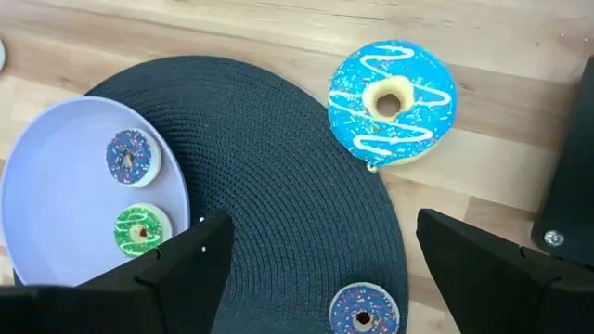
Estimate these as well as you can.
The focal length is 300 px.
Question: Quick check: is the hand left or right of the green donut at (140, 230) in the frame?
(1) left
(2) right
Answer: 2

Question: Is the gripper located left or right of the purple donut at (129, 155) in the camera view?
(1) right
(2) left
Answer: 1

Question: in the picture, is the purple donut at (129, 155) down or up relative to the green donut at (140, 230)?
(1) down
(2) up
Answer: 2

